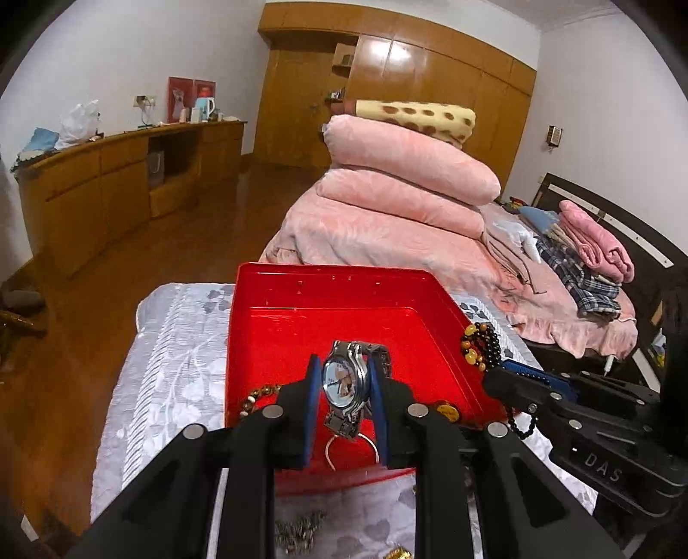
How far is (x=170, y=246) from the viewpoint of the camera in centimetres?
122.9

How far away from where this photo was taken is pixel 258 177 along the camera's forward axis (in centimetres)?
262.1

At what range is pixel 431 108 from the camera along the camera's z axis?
2.385 feet

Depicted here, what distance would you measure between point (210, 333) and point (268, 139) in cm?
386.9

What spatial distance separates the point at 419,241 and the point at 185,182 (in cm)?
170.3

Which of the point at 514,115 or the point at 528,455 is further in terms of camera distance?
the point at 514,115

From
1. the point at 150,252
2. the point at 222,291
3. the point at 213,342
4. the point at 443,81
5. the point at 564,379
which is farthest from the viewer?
the point at 443,81

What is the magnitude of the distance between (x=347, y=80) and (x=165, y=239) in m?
2.949

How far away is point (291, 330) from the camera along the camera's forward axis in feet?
1.004

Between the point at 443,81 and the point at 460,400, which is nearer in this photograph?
the point at 460,400

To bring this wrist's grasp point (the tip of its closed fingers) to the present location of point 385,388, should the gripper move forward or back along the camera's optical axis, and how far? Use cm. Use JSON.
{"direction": "back", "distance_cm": 3.9}

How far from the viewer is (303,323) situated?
12.58 inches

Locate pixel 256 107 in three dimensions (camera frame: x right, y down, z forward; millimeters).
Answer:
(-1257, -2640, 2936)

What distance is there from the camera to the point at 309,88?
9.092 feet

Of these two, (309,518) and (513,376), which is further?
(309,518)

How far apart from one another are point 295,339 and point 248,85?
145.24 inches

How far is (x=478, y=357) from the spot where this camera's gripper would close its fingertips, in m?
0.081

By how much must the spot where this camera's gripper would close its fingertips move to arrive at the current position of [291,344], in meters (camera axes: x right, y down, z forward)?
(-0.059, 0.023, 0.158)

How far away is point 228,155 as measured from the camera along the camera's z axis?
2089 millimetres

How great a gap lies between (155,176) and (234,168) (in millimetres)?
1146

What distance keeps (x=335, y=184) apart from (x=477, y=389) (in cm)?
78.3

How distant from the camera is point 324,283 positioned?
323mm

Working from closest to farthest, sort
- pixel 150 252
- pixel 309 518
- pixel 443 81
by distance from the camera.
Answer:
pixel 309 518
pixel 150 252
pixel 443 81

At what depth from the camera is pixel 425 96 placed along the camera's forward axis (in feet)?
7.782

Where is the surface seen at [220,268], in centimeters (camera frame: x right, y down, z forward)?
(-60.6, -12.0, 119.2)

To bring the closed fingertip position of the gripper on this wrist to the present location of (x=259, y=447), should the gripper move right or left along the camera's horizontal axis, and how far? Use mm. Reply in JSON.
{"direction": "left", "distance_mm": 23}

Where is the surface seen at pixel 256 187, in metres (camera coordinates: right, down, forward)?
(-0.846, -1.015, 2.298)
